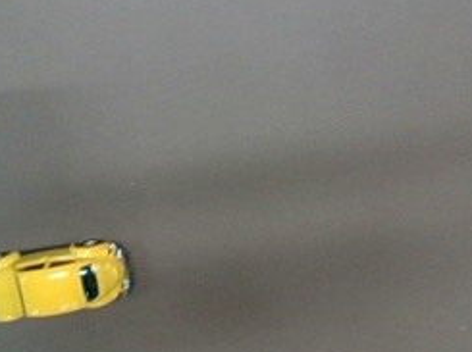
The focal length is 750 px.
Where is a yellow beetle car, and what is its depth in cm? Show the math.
Location: (70, 277)
Endpoints: (49, 249), (57, 314)
Apparent size = √((57 - 49)² + (314 - 249)²) = 65 px
Real size ≈ 4.6 cm
Distance = focal length · real size / apparent size = 750 · 4.6 / 65 = 53.1 cm
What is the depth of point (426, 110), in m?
0.523
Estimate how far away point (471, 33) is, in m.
0.512
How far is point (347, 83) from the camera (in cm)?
52.0
